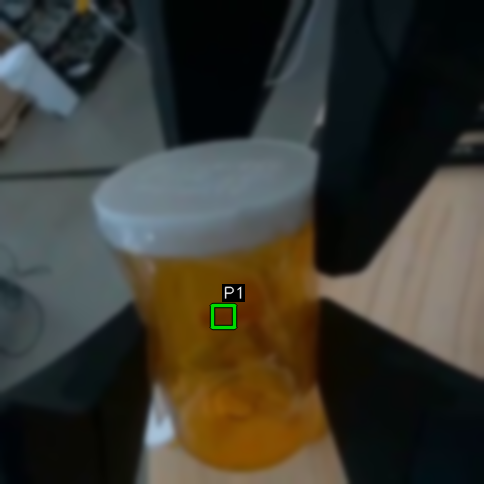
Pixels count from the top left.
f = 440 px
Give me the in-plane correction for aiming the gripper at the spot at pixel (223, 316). 6 millimetres left / 18 millimetres up
